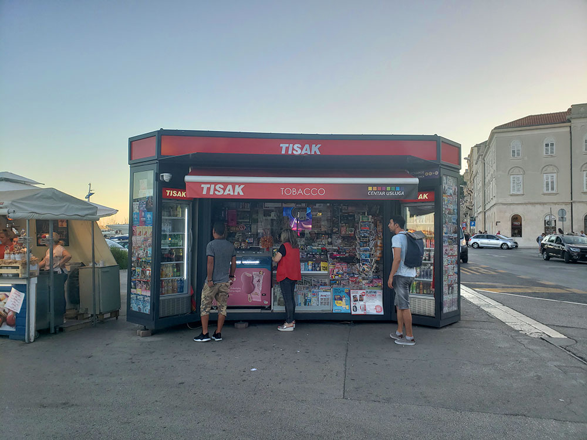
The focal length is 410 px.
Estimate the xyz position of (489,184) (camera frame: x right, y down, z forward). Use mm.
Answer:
(25897, -4684, 53500)

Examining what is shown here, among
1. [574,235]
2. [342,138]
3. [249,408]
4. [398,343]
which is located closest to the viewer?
[249,408]

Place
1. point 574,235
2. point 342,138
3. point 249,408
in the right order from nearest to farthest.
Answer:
point 249,408
point 342,138
point 574,235

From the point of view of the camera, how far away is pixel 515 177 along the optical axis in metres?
45.6

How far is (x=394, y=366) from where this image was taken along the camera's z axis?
503cm

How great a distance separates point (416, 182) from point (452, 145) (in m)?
1.46

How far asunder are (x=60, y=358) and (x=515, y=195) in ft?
161

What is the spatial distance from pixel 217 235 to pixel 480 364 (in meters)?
4.01

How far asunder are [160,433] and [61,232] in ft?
21.3

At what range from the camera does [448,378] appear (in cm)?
461

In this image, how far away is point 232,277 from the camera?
640 centimetres

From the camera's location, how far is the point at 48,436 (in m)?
3.33

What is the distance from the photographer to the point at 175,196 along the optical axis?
679 cm

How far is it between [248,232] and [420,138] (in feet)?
11.9

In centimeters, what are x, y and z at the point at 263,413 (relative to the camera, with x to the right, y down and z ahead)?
(-27, 179, 375)

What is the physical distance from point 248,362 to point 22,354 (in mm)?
3152

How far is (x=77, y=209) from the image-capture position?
22.4 ft

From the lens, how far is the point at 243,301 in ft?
24.0

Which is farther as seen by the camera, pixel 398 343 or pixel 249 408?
pixel 398 343

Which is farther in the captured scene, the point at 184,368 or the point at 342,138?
the point at 342,138

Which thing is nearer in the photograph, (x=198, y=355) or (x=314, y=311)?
(x=198, y=355)

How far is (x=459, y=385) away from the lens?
174 inches

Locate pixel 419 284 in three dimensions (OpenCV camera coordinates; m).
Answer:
(2.22, 1.13, 7.13)
